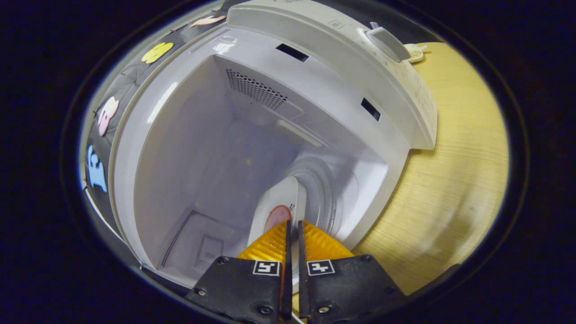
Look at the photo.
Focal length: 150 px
By how much does the camera's distance to the spot at pixel (312,226) exceed its distance to the spot at pixel (289,254)? Tell me briefly.
Estimated 43mm.
By how much does the camera's distance to the spot at pixel (297,226) exceed its distance to the spot at pixel (289,244)? Tell me briefly.
Estimated 37mm.
By how much does the camera's distance to the spot at pixel (292,231) exceed its distance to the spot at pixel (330,257)? Tell me briefly.
Estimated 49mm.
distance from camera to the spot at pixel (273,168)? Tell me briefly.
Close to 374mm.
Distance of the spot at pixel (312,226) relative to the spot at pixel (289,254)? Tell me briefly.
approx 49mm
Estimate the real-world distance between the spot at pixel (297,226) and the spot at pixel (289,244). Tell me briefly.
About 38mm.
